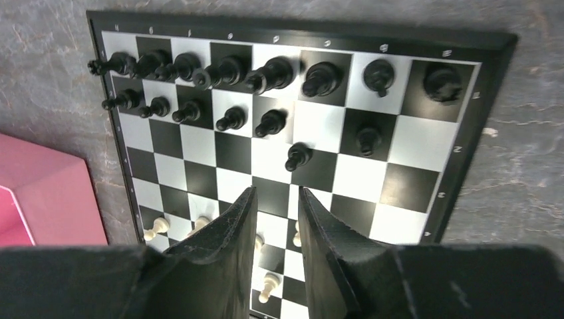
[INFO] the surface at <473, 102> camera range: 15.3 centimeters
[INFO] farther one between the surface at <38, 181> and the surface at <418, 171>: the surface at <38, 181>
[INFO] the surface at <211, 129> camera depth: 21.9 centimeters
